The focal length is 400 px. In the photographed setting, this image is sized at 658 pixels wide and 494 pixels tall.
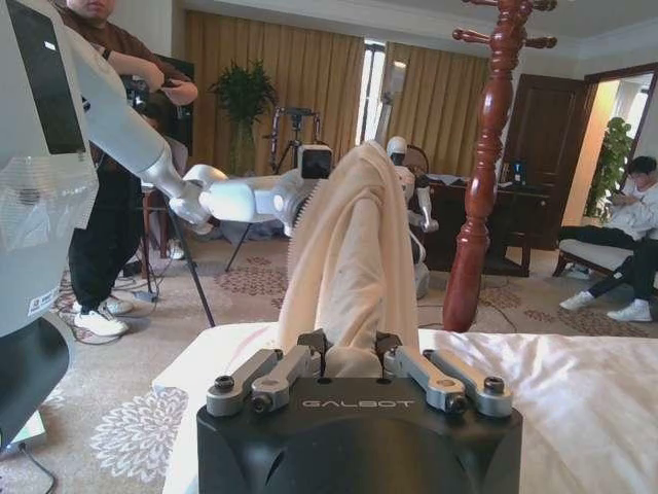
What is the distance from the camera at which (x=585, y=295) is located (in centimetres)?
307.5

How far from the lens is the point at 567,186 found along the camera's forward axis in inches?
193.01

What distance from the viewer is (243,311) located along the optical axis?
2440 millimetres

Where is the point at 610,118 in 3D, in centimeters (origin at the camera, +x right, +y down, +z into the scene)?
(347.9, -160.2, 484.5)

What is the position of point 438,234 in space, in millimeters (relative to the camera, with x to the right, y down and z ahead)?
(1012, -143, 3575)

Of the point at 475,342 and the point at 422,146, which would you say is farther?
the point at 422,146

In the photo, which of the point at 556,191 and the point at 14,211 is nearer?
the point at 14,211

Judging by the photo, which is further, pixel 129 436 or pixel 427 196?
pixel 427 196

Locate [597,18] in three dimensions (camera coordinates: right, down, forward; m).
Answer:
(2.677, -2.278, 3.902)

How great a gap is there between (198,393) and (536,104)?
200.22 inches

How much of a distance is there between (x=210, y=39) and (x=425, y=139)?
9.496 feet

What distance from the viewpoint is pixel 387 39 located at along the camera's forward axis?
4.725 metres

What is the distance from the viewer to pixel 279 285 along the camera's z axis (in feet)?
9.522

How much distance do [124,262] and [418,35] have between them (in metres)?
3.937

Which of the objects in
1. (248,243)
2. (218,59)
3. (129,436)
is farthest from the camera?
(218,59)

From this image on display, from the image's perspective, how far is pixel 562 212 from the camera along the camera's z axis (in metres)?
4.988

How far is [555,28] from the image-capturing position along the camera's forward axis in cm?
433.8

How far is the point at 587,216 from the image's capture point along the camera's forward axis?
212.79 inches

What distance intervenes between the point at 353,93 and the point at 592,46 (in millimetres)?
2758

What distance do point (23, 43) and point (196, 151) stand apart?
4.794 meters

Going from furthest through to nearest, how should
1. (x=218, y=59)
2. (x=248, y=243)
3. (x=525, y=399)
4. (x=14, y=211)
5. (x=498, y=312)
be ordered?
(x=218, y=59) > (x=248, y=243) > (x=498, y=312) > (x=525, y=399) > (x=14, y=211)

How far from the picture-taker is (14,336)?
0.453 meters

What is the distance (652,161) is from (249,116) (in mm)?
3958
